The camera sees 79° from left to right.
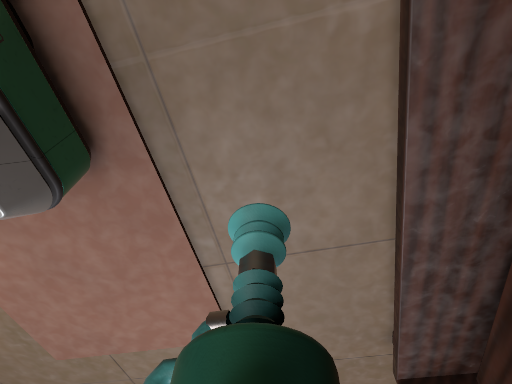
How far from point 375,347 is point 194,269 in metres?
0.699

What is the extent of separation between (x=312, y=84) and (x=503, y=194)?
1.352ft

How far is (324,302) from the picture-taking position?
0.953 metres

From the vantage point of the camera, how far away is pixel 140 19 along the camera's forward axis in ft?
1.787

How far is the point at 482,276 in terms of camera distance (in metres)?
0.704

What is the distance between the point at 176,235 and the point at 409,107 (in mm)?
596

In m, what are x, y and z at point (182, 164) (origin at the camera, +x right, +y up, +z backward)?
(-0.165, 0.062, -0.701)

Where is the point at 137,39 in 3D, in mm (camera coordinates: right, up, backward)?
(-213, 275, -562)

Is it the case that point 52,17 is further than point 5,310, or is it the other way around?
point 5,310

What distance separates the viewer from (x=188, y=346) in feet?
0.230

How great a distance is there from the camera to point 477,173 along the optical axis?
560mm

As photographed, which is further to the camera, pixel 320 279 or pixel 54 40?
pixel 320 279

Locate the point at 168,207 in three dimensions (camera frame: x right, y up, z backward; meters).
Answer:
(-0.211, -0.037, -0.753)

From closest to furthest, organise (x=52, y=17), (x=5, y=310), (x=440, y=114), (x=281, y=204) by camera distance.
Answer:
1. (x=440, y=114)
2. (x=52, y=17)
3. (x=281, y=204)
4. (x=5, y=310)

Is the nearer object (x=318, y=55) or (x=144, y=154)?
(x=318, y=55)

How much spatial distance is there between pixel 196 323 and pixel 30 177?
0.701 meters

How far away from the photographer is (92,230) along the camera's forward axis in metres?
0.800

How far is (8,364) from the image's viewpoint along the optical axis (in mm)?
1201

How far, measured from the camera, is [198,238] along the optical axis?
822mm

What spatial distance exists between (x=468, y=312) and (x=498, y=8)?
681mm

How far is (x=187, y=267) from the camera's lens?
2.841 ft

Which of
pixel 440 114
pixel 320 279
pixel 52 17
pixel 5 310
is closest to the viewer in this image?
pixel 440 114

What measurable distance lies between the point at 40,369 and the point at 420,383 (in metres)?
1.367
